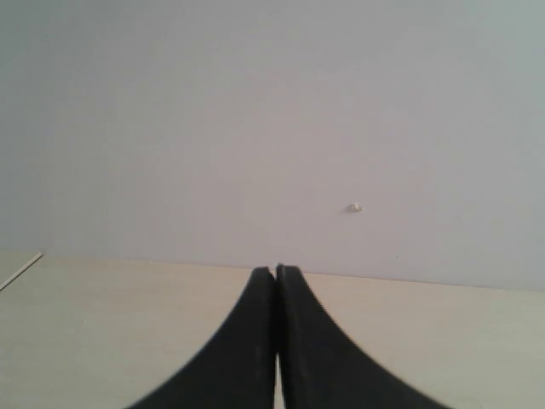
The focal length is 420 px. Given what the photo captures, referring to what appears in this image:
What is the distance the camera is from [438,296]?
0.685m

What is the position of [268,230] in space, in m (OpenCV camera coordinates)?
(-0.004, 0.075, 0.701)

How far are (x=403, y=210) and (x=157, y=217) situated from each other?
40.3cm

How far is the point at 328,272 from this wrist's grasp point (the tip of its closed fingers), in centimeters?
62.6

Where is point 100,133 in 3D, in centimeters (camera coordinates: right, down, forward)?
(-26.4, -8.1, 65.3)

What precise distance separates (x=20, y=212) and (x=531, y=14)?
826 mm

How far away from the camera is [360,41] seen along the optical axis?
1.891 feet

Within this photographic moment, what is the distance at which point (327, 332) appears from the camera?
0.081 metres

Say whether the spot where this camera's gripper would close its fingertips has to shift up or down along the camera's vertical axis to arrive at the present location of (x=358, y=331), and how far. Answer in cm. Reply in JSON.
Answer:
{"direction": "down", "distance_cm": 16.8}

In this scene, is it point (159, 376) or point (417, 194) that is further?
point (417, 194)

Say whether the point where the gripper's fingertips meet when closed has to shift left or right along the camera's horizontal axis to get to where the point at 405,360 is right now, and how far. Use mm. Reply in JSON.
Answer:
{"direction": "right", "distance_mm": 165}

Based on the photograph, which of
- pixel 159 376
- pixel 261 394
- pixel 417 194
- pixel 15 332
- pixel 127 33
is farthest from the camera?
pixel 417 194

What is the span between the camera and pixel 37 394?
437mm

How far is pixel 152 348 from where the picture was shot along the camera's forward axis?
1.703ft

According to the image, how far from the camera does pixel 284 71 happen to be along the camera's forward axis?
1.961 ft

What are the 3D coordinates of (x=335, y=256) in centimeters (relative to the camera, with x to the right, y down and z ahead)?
(10.9, 12.0, 71.3)

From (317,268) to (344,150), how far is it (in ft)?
0.716

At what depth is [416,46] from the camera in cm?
57.5

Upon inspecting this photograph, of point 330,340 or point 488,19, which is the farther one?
point 488,19

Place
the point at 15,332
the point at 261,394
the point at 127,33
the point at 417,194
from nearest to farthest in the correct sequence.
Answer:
the point at 261,394 < the point at 15,332 < the point at 127,33 < the point at 417,194

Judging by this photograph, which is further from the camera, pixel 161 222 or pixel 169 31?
pixel 161 222

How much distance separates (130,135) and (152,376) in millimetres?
350

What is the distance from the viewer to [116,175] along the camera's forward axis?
2.230ft

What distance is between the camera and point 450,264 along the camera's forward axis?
0.705 meters

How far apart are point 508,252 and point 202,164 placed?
0.517 metres

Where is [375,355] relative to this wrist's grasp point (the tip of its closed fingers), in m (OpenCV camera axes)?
(0.130, 0.181, 0.410)

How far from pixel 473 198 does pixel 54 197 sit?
676 millimetres
